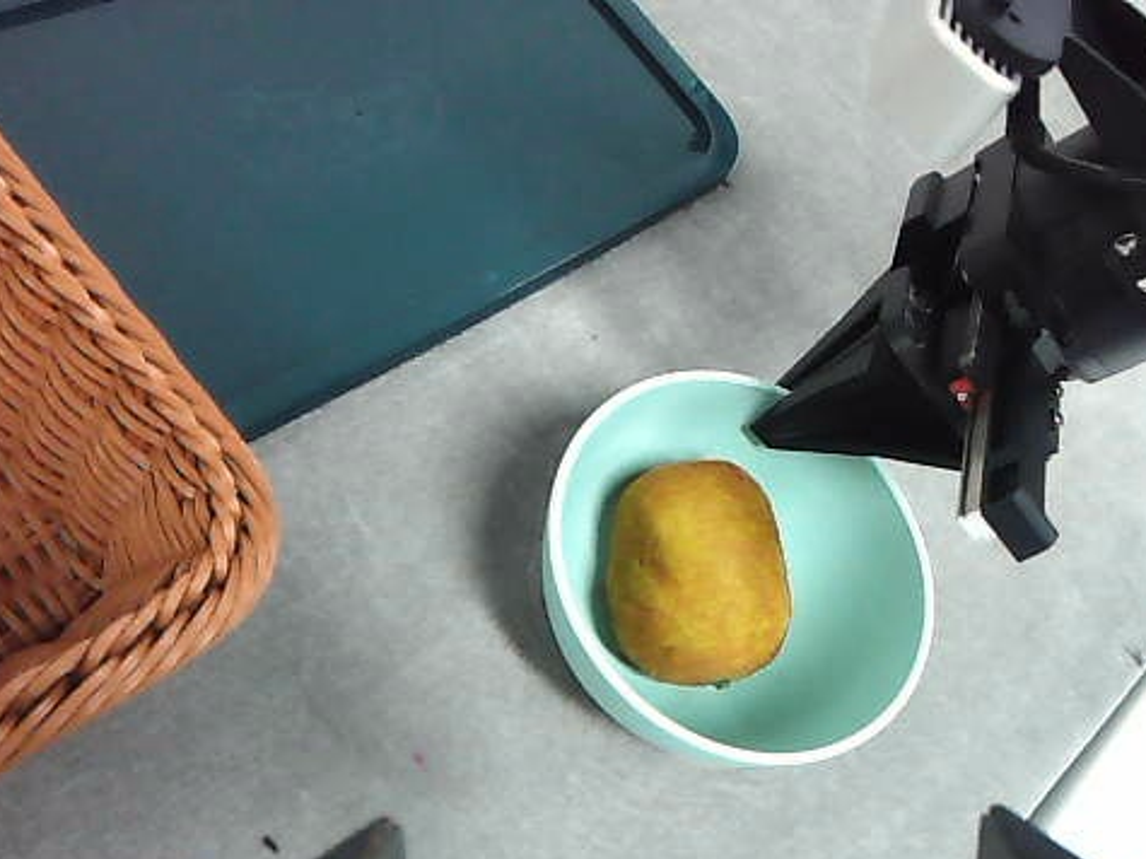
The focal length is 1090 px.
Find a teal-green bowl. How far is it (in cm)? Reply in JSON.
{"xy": [860, 628], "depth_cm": 34.5}
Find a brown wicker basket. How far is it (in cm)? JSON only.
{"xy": [27, 435], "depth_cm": 27.7}
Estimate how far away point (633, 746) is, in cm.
33.5
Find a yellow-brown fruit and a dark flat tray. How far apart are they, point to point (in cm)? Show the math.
Yellow-brown fruit: at (696, 573), depth ≈ 31.2 cm
Dark flat tray: at (343, 170), depth ≈ 36.4 cm
Gap across the image ≈ 17.7 cm
Depth gap = 36.4 - 31.2 = 5.2 cm
Distance = √(gap across the image² + depth gap²) = √(17.7² + 5.2²) = 18.4 cm
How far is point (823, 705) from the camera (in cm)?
33.1
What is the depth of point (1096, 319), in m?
0.278
